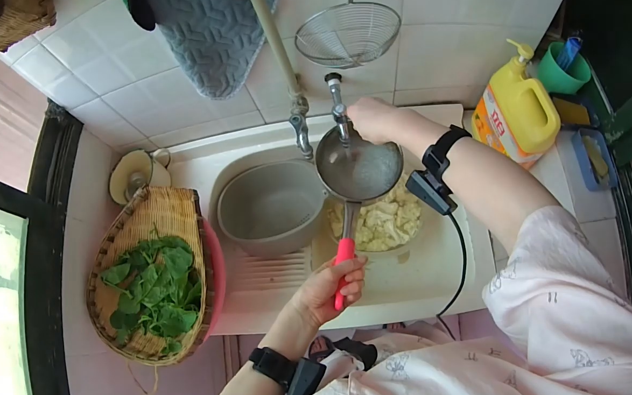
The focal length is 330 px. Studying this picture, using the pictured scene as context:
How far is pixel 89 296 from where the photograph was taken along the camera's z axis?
0.566 metres

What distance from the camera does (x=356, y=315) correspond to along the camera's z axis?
0.624 m

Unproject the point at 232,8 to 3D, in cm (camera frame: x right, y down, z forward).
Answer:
(-12.2, -27.5, 41.0)

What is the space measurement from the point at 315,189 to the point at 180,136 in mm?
371

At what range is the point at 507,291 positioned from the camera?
0.249 metres

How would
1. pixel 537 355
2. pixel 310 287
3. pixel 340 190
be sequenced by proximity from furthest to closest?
pixel 340 190
pixel 310 287
pixel 537 355

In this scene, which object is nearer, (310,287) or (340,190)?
(310,287)

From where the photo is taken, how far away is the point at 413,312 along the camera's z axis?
0.615m

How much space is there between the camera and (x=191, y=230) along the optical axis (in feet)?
2.018

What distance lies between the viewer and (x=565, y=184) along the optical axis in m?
0.489

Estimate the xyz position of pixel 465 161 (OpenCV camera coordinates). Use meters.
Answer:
(0.159, -0.041, 0.326)

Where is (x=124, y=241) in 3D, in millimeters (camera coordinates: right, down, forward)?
(-424, 88, 636)

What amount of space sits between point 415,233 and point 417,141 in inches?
16.72

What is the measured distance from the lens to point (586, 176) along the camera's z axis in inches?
17.90

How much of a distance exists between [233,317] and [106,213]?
0.401m

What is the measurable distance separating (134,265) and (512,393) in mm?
700

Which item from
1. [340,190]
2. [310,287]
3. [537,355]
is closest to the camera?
[537,355]

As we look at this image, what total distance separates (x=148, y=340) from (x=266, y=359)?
332 mm

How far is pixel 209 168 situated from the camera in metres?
0.783

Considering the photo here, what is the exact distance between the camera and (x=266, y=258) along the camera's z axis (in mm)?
748

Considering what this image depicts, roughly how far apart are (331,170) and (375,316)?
30.3 centimetres
